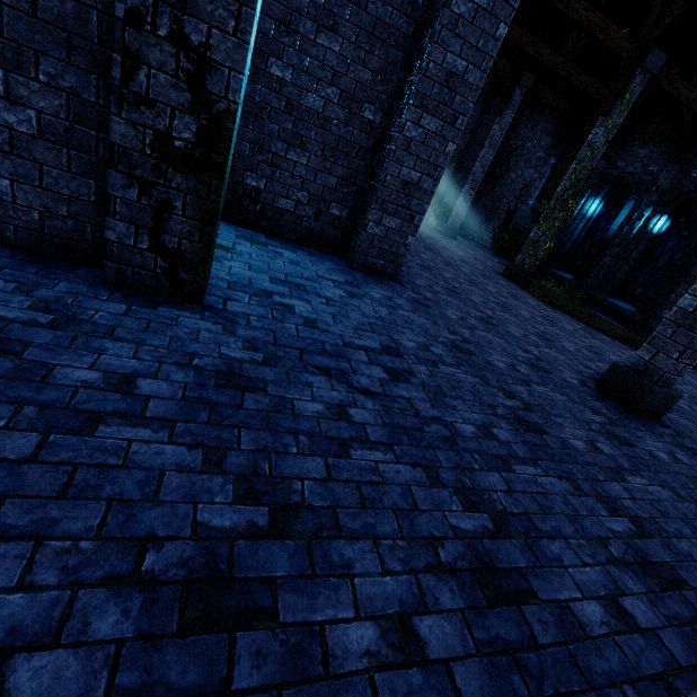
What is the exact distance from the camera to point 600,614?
2082mm

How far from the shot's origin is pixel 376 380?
11.4 ft

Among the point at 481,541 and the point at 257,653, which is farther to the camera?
the point at 481,541

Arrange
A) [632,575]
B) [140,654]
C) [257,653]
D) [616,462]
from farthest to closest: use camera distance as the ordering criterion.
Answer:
[616,462] → [632,575] → [257,653] → [140,654]

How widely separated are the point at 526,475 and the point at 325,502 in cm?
188

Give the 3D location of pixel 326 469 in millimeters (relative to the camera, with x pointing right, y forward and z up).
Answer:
(-140, 2282, -771)

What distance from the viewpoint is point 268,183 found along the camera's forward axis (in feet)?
19.7

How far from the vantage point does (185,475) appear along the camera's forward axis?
1.90m

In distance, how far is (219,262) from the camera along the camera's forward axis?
182 inches

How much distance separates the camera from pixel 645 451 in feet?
14.1

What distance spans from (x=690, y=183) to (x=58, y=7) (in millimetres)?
16638

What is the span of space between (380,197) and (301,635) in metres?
5.91

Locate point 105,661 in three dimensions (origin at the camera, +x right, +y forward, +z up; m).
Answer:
(-0.82, 1.21, -1.06)

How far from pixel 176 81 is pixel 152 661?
10.9 feet

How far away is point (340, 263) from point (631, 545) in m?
5.50

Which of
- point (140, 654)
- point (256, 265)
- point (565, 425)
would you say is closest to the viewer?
point (140, 654)

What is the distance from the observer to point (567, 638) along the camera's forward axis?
6.15 feet

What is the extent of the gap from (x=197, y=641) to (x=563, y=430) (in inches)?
156

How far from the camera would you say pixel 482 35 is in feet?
16.9

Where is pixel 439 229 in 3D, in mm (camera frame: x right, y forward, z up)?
(4775, 19051, 6249)

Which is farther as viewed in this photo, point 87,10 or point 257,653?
point 87,10

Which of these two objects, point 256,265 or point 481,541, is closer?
point 481,541

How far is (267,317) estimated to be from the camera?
3.83 metres
